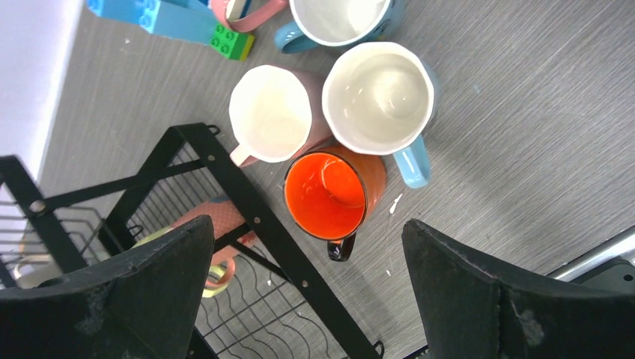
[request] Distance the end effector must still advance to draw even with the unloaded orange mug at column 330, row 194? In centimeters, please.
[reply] 15.7 centimeters
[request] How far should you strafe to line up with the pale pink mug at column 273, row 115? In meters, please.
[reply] left: 0.031 meters
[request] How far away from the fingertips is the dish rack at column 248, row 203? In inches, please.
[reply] 10.1 inches
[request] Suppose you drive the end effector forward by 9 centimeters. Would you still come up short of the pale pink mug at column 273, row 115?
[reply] yes
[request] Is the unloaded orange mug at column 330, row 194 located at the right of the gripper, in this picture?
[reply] yes
